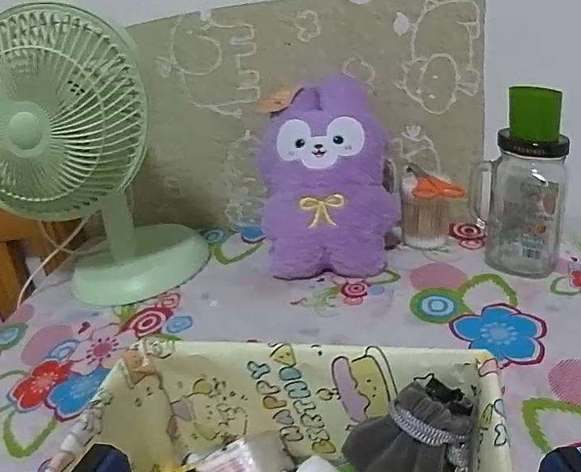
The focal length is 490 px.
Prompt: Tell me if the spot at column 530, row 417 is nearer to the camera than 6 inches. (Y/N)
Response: N

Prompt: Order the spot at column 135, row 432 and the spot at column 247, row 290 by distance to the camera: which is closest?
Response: the spot at column 135, row 432

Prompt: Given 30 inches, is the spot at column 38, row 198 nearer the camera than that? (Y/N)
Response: Y

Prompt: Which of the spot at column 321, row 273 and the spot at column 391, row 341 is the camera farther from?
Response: the spot at column 321, row 273

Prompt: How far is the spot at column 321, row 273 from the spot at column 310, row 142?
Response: 5.4 inches

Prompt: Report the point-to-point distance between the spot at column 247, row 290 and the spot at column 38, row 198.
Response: 9.1 inches

